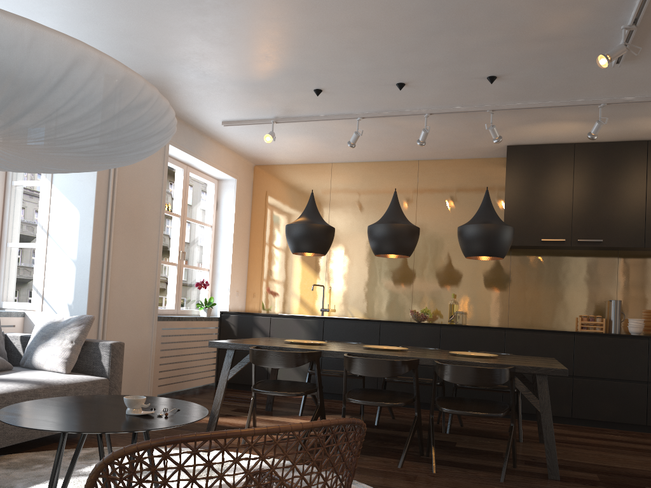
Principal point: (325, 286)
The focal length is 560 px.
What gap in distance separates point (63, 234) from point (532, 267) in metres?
4.69

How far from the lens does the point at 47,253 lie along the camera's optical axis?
183 inches

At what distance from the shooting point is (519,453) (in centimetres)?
407

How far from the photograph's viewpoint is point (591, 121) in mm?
5069

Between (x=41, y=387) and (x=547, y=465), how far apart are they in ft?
10.2

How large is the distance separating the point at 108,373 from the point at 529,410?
3845 mm

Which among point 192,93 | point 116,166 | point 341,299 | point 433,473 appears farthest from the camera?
point 341,299

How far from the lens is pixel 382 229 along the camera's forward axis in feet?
14.0

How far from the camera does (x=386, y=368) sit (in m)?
3.53

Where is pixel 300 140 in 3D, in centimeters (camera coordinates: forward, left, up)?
(612, 27, 158)

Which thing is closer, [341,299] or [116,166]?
[116,166]

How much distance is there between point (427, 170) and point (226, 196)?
244 cm

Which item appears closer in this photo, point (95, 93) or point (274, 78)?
point (95, 93)

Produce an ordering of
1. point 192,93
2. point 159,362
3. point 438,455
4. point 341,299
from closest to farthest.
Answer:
point 438,455 → point 192,93 → point 159,362 → point 341,299

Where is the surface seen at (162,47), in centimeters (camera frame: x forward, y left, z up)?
(407, 118, 173)

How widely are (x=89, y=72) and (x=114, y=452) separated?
110cm

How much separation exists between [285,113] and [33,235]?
2158 inches

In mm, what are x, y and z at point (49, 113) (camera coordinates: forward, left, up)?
(1643, 805, 505)

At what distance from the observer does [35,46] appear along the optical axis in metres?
1.44

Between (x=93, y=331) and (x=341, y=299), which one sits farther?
(x=341, y=299)

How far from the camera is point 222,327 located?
6507mm

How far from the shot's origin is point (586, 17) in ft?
11.0

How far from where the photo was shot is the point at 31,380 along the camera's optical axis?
344cm
